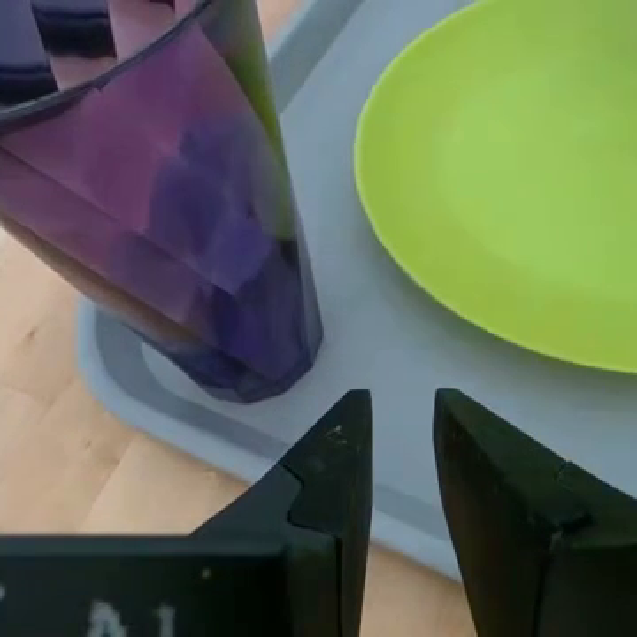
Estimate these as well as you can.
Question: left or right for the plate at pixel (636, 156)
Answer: Right

